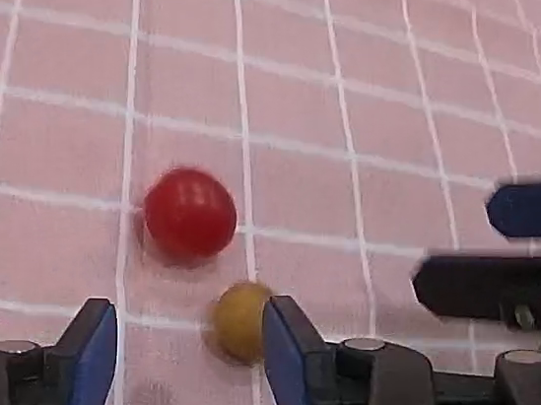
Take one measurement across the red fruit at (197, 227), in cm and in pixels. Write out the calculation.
Actual size ~ 3.1 cm
Opposite edges: (151, 184), (223, 252)
Size in pixels = sqrt((223 - 151)**2 + (252 - 184)**2) = 99 px
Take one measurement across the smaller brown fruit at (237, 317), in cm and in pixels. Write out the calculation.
Actual size ~ 2.4 cm
Opposite edges: (232, 359), (243, 282)
Size in pixels = sqrt((243 - 232)**2 + (359 - 282)**2) = 78 px
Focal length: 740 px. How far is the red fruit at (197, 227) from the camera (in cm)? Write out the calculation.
Distance = focal length * actual size / size in pixels = 740 * 3.1 / 99 = 23.2 cm
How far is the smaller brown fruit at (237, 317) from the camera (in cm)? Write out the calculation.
Distance = focal length * actual size / size in pixels = 740 * 2.4 / 78 = 22.8 cm
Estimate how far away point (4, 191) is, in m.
0.23
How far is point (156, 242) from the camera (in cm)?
23.6
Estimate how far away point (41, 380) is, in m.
0.10
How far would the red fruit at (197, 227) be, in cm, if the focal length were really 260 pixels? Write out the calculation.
Distance = focal length * actual size / size in pixels = 260 * 3.1 / 99 = 8.1 cm
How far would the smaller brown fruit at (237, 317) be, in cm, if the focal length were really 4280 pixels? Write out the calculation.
Distance = focal length * actual size / size in pixels = 4280 * 2.4 / 78 = 131.7 cm
